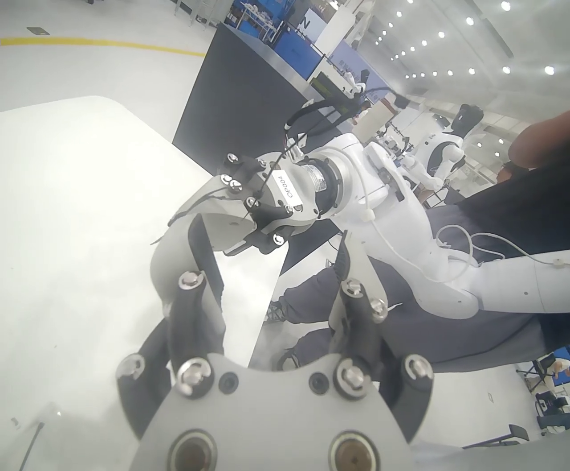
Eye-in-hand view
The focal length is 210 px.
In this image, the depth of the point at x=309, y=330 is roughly 51 inches.
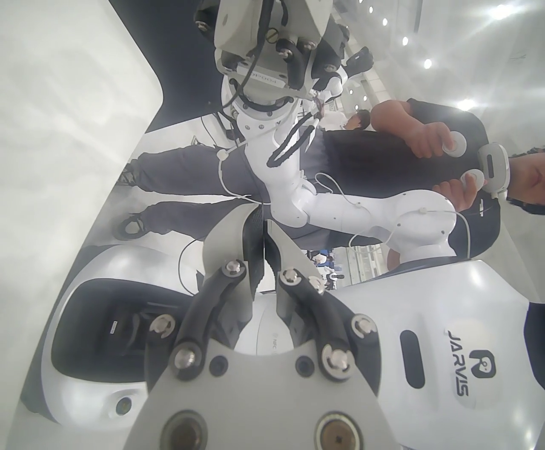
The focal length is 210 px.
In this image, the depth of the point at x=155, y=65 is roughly 19 inches.
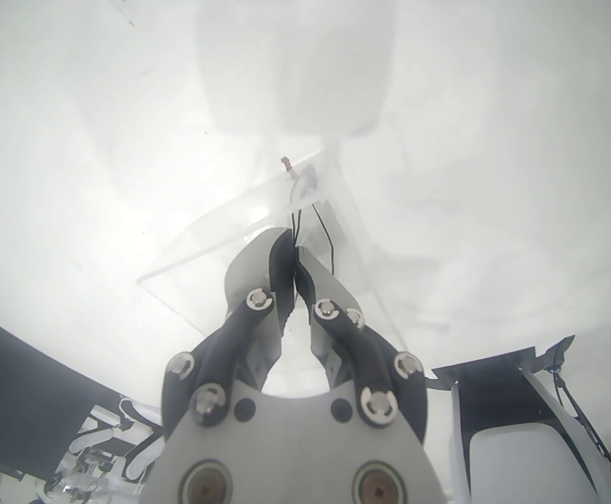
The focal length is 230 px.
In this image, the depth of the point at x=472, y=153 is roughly 3 inches.
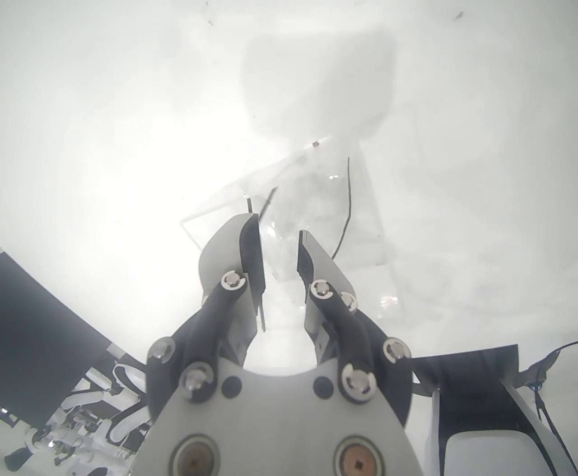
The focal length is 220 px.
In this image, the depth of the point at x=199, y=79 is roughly 4 inches.
